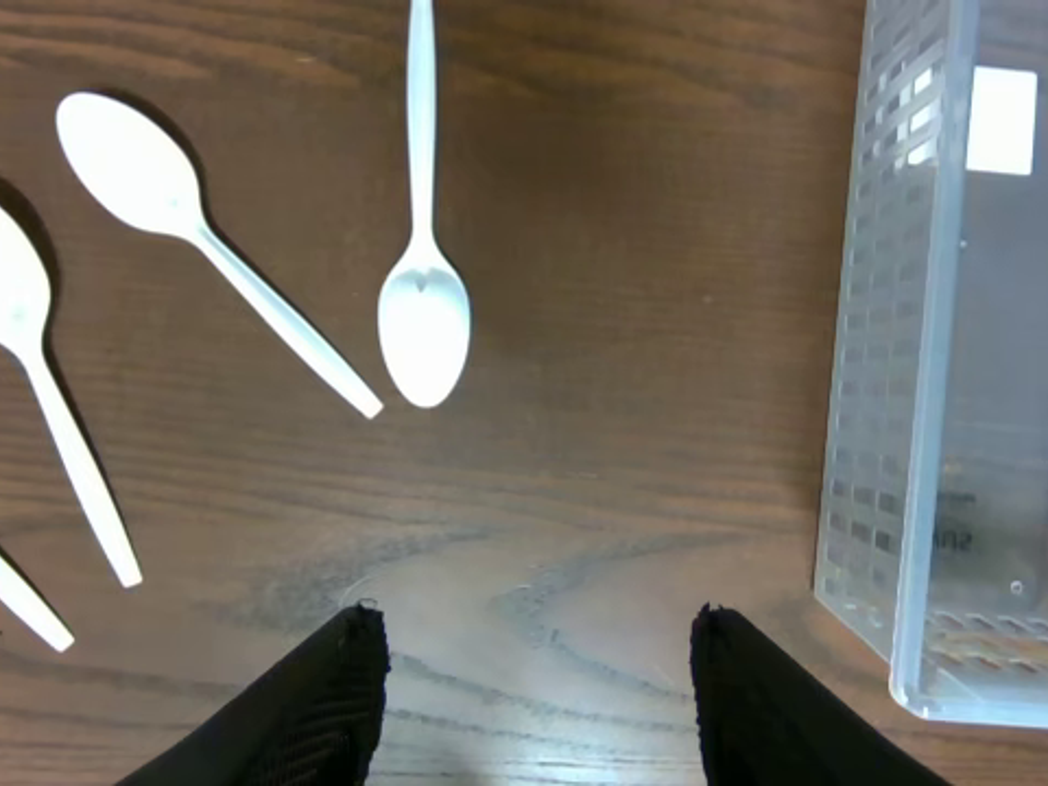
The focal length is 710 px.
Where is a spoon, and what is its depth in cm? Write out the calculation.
Pixel: (129, 164)
Opposite edges: (64, 99), (376, 411)
Size in pixels = sqrt((376 - 64)**2 + (411 - 99)**2) = 441 px
Physical size ~ 17.4 cm
Distance from the camera = focal length * physical size / size in pixels = 710 * 17.4 / 441 = 28.0 cm
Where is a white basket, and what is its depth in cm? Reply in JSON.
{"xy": [1022, 538], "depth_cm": 30.7}
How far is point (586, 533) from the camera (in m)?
0.299
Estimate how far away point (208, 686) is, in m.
0.291
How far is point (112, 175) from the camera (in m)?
0.282
